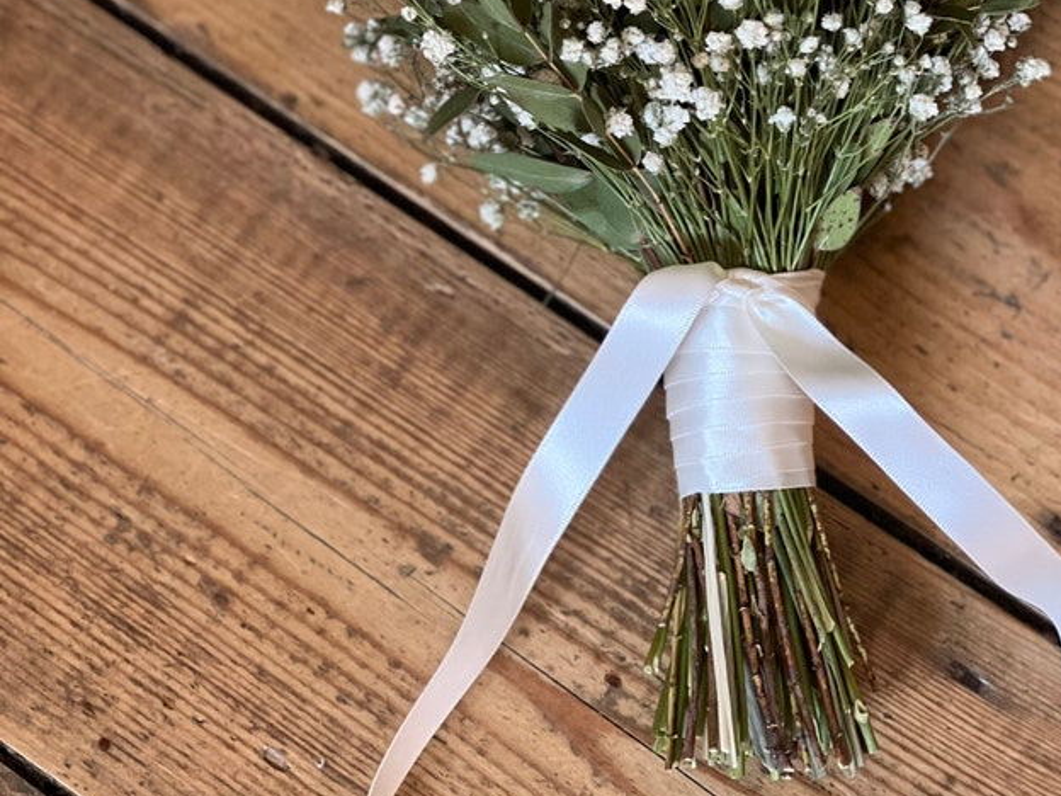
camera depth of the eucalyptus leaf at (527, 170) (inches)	27.9
